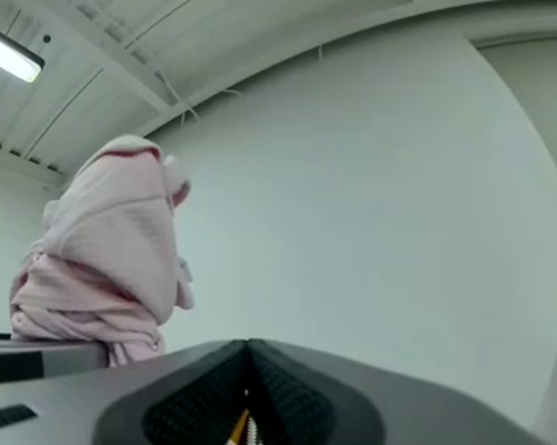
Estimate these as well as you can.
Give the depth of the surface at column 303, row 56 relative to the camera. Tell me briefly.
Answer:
1422 millimeters from the camera.
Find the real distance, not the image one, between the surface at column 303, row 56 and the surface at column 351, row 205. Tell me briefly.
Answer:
Best guess: 1104 millimeters.
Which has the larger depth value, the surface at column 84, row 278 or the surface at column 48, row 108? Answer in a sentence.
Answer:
The surface at column 48, row 108 is the more distant one.
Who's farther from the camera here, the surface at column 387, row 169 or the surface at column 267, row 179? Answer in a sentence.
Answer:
The surface at column 267, row 179 is farther.
